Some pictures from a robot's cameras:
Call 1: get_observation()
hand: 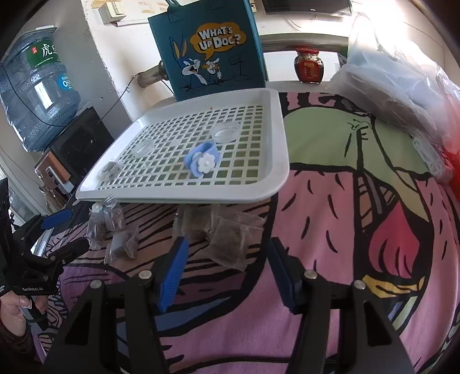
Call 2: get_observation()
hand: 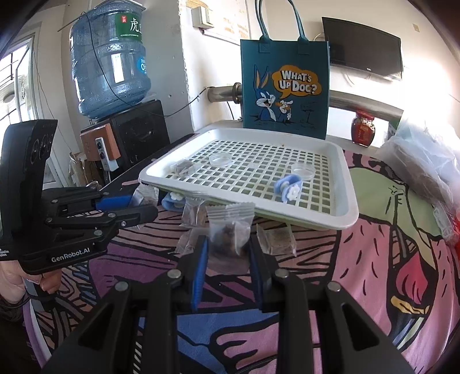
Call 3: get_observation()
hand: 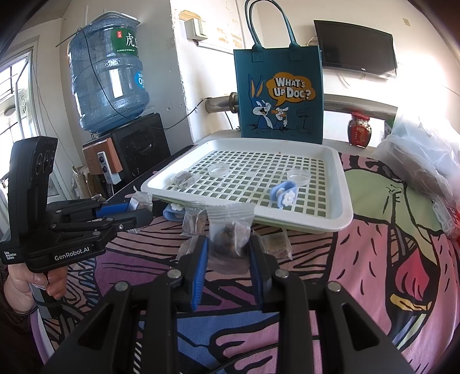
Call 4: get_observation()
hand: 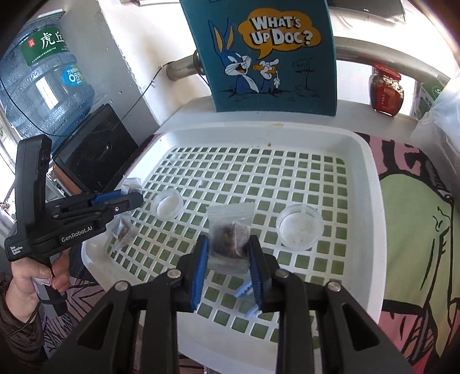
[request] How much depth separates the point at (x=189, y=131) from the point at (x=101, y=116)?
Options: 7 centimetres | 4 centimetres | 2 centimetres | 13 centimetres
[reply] 7 centimetres
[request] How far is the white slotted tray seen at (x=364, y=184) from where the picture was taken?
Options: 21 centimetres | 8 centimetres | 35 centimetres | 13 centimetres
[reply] 13 centimetres
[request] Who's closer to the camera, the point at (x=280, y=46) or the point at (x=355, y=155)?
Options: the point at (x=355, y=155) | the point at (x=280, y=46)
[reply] the point at (x=355, y=155)
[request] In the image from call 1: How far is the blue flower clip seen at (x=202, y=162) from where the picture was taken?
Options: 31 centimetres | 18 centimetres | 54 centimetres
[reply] 18 centimetres
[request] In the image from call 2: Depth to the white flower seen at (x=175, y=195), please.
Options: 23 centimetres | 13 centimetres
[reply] 23 centimetres
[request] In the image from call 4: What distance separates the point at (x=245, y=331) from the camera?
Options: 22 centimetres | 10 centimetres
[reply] 10 centimetres
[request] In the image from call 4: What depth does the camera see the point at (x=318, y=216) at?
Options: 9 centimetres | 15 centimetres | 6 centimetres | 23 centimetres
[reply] 15 centimetres
